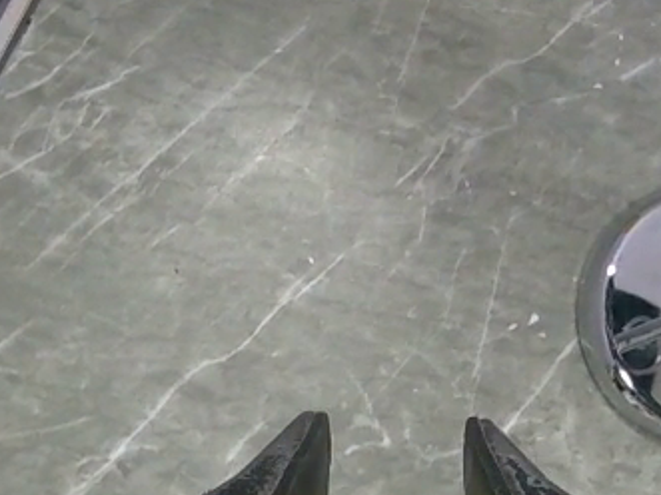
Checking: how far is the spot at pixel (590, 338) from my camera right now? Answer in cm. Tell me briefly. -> The camera is separated from the spot at pixel (590, 338) by 41 centimetres.
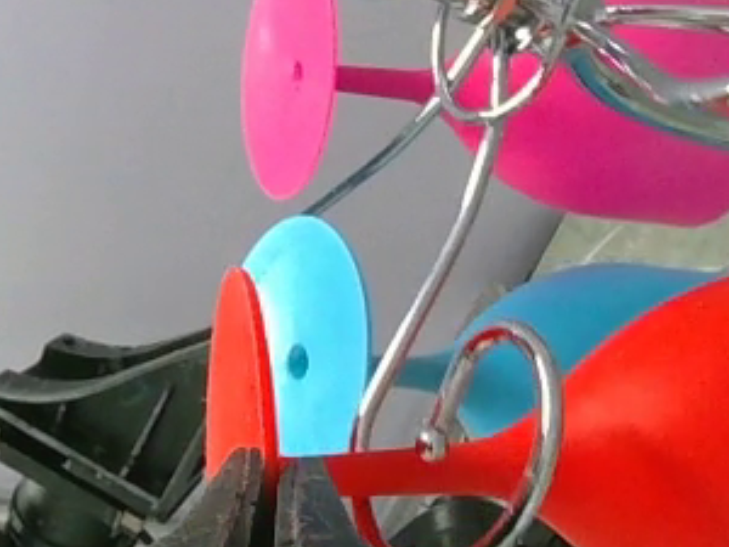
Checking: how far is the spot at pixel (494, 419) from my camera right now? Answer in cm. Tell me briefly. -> The camera is separated from the spot at pixel (494, 419) by 27 centimetres.
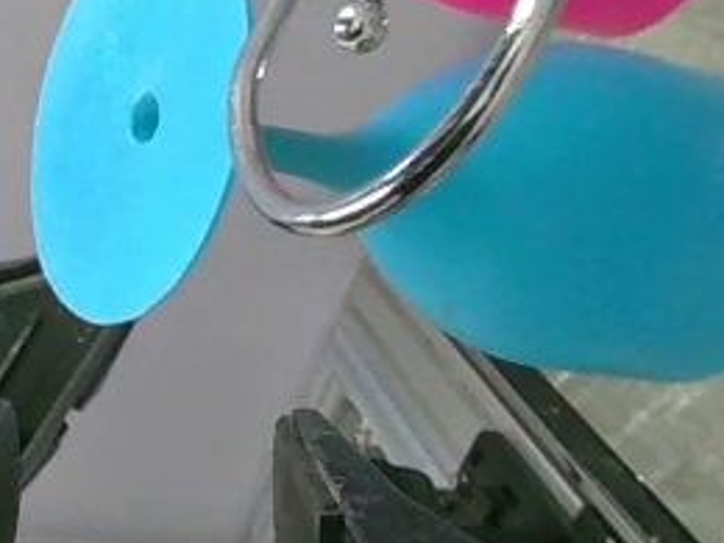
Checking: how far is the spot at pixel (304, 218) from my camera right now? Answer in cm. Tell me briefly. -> The camera is separated from the spot at pixel (304, 218) by 11 centimetres.
